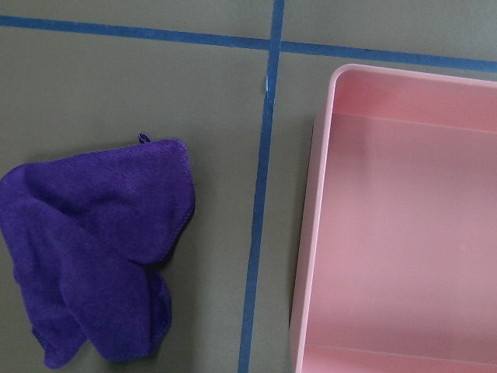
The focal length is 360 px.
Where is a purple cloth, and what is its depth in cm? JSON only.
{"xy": [88, 219], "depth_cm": 32.6}
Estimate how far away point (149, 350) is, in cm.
32.2
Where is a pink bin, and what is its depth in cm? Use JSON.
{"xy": [396, 297], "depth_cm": 34.0}
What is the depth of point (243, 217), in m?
0.34
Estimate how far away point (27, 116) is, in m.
0.34
